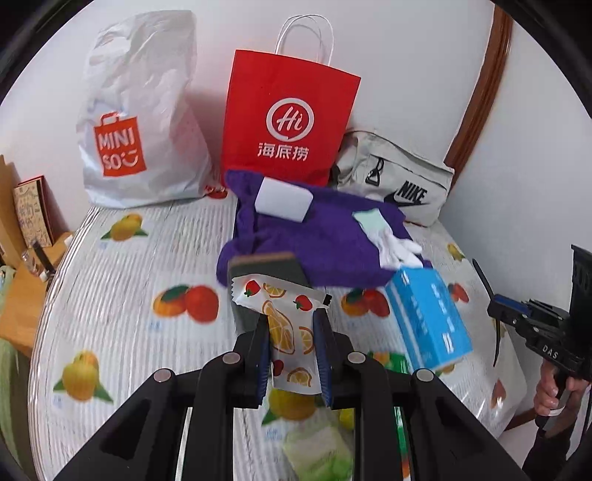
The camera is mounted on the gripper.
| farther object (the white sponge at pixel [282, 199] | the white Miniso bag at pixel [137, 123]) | white sponge |
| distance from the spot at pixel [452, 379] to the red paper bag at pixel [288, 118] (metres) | 0.511 |
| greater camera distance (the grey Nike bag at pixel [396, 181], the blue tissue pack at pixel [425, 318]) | grey Nike bag |
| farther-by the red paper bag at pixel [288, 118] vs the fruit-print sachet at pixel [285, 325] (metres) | 0.235 |
